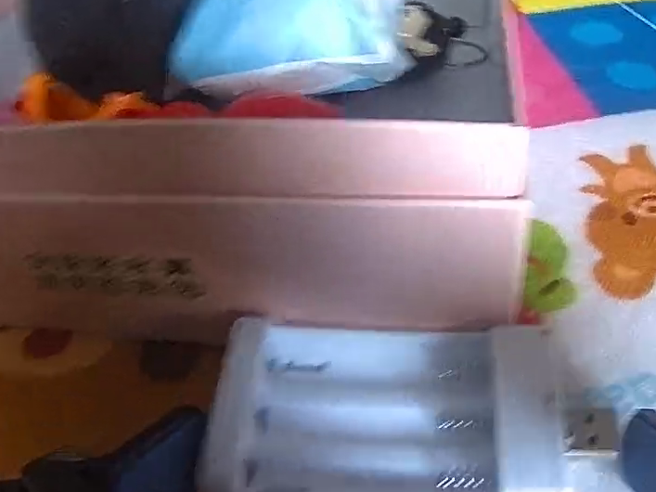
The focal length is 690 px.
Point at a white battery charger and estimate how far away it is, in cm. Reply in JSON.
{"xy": [387, 434], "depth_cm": 12.6}
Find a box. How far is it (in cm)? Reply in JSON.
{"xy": [183, 239], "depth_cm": 15.4}
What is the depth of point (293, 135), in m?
0.134
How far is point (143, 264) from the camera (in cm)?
16.0
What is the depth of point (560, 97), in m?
0.267
